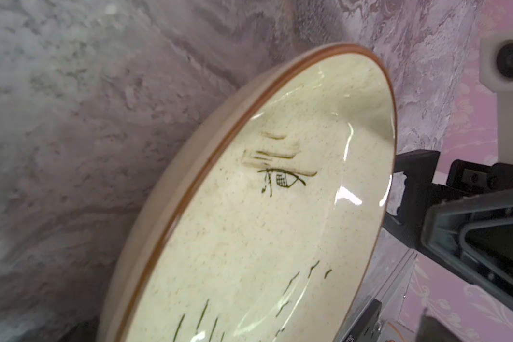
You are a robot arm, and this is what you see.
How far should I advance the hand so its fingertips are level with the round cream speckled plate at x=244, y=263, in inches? About 2.0 in.
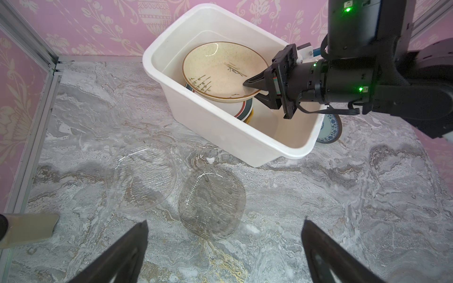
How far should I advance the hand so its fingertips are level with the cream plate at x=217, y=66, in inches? About 13.0 in.
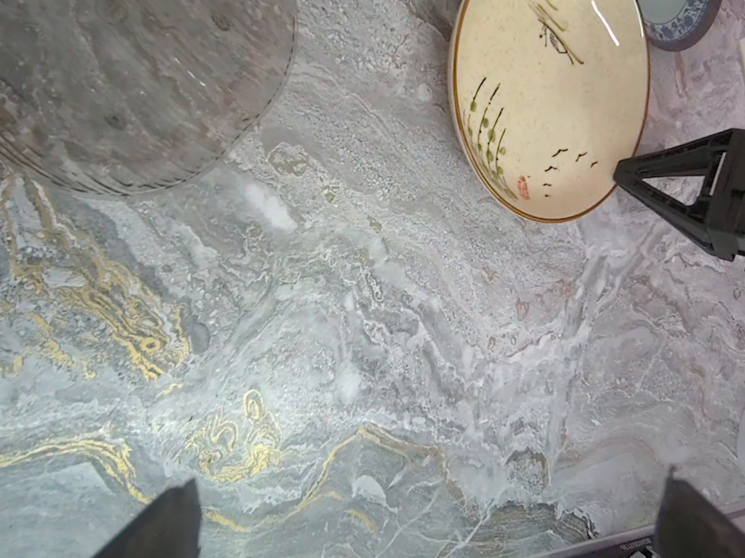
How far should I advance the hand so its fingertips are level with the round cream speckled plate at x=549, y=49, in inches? About 12.1 in.
